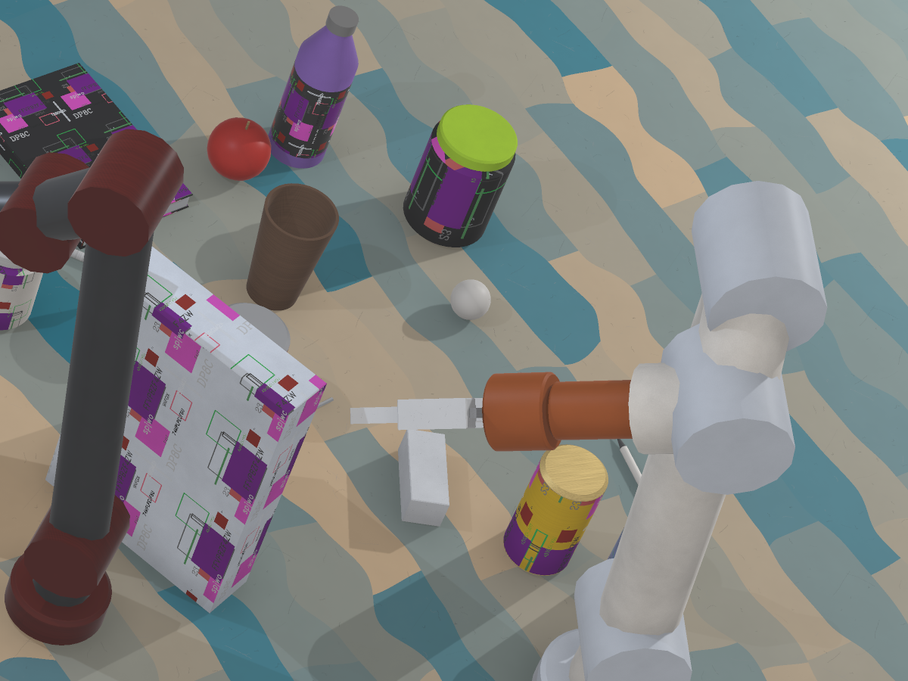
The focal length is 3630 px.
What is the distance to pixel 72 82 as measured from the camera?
3.61 meters

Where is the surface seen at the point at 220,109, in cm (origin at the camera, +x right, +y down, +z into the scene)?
(-23.6, -23.4, 367.5)

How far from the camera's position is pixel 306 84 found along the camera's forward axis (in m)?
3.57

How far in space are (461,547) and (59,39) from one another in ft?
2.31

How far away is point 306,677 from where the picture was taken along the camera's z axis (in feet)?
10.61

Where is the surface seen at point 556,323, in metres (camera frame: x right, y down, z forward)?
(0.102, -0.017, 3.614)

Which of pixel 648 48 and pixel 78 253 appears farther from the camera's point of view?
pixel 648 48

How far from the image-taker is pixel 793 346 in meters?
2.87

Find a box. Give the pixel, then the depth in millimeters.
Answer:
(206,436), 3127 millimeters

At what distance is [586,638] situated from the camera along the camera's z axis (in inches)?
126.31

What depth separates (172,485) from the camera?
318.9 centimetres

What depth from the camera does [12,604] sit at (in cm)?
316.8

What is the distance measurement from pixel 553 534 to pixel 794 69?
33.09 inches

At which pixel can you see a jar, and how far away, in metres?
[461, 175], 3.559 metres

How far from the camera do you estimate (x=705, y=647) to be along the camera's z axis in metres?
3.39

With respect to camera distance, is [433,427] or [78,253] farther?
[78,253]

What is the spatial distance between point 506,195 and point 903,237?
1.458 feet

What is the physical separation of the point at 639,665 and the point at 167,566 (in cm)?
43.2
